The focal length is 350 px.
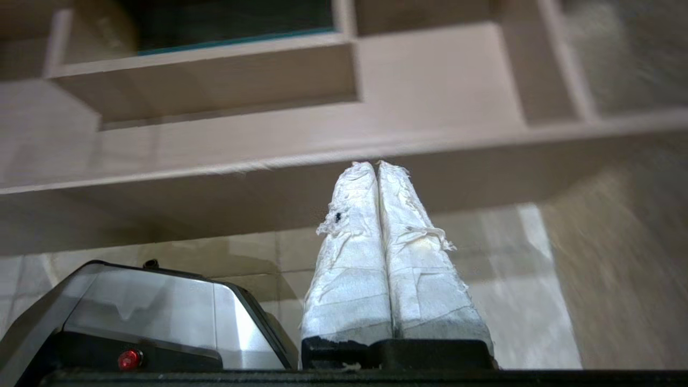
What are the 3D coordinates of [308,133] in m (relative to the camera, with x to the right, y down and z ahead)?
(-0.058, -0.096, 0.527)

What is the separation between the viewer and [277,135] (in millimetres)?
530

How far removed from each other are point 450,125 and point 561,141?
202mm

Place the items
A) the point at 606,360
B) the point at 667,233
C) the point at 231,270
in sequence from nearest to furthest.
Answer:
the point at 667,233 < the point at 606,360 < the point at 231,270

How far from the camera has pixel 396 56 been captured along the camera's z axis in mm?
565

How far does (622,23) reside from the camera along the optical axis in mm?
445

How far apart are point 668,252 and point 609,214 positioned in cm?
9.6

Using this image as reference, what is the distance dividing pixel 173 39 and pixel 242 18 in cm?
13.6

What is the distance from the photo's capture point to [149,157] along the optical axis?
0.54 metres

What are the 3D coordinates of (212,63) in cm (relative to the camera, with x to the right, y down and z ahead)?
(-17.9, -17.7, 45.9)

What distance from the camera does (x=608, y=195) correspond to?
1.671 ft

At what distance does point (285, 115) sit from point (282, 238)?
0.958 ft

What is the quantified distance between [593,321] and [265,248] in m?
0.61

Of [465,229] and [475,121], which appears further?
[465,229]

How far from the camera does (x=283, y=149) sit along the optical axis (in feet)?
1.71

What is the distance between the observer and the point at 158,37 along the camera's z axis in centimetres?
65.5

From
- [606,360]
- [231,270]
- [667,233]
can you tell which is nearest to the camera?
[667,233]

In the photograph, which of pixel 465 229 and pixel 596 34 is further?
pixel 465 229

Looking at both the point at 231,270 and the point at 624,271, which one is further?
the point at 231,270

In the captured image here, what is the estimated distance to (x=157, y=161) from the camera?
533mm

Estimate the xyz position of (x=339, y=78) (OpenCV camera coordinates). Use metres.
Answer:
(-0.010, -0.173, 0.511)

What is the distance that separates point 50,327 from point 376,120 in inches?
21.37

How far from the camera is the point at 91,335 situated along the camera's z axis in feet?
1.52
